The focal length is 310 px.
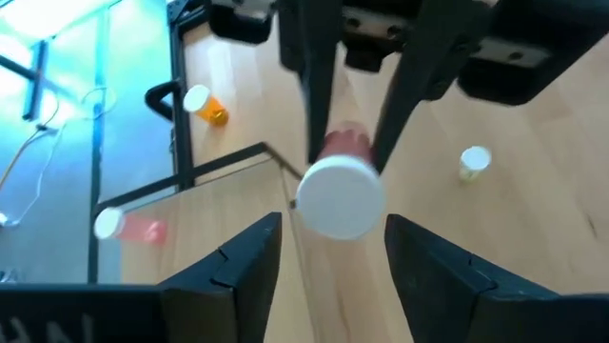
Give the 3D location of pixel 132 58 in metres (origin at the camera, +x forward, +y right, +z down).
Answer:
(1.963, -1.121, -0.744)

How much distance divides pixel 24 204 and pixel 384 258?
223.1 cm

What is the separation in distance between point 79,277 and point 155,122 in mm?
856

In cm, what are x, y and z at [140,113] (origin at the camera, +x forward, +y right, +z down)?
(175.4, -95.5, -34.7)

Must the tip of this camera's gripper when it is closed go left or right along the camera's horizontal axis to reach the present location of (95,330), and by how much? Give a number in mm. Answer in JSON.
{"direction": "left", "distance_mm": 35}

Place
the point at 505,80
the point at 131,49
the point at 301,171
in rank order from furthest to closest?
1. the point at 131,49
2. the point at 301,171
3. the point at 505,80

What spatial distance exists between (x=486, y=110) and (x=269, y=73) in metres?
0.350

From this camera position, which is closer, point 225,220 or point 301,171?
point 225,220

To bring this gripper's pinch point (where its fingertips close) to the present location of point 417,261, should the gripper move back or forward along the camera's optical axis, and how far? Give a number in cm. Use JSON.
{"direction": "back", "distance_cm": 2.9}

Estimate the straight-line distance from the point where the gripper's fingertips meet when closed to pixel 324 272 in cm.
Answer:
31.7

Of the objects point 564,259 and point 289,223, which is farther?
point 564,259

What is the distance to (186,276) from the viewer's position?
0.062 m

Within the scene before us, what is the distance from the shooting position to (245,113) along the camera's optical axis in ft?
1.767

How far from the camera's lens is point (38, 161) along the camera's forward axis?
6.131ft

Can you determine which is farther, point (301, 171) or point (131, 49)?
point (131, 49)

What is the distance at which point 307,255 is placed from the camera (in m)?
0.422

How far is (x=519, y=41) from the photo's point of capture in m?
0.152

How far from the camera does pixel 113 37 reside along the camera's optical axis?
6.933ft

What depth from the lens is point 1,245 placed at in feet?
5.625

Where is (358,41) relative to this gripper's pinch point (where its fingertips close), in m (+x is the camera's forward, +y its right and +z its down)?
(0.067, 0.019, -0.095)

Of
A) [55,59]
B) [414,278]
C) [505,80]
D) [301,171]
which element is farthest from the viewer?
[55,59]

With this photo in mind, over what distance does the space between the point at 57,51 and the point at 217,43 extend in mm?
2454

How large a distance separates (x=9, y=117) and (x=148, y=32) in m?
1.162

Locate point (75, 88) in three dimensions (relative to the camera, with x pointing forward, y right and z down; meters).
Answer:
(2.027, -1.540, -0.574)

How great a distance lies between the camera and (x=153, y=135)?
65.32 inches

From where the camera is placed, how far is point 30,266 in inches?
62.65

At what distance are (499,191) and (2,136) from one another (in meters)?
2.860
